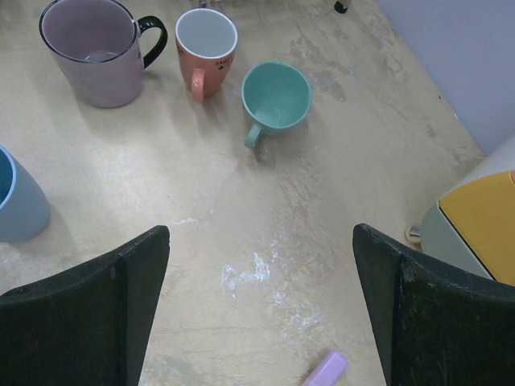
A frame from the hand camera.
How far does the hand have to reach forward to get level with the black handle in inches? Roughly 11.1 inches.
How far does the hand have to reach forward to get level with the blue cup at (24, 204) in inches? Roughly 3.0 inches.
Is the black handle left or right of the gripper, and by how much in inches? It's 4.8 inches left.
how far sideways is the blue cup at (24, 204) from the tool tip
Use inches. 7.7 inches left to line up with the blue cup at (24, 204).
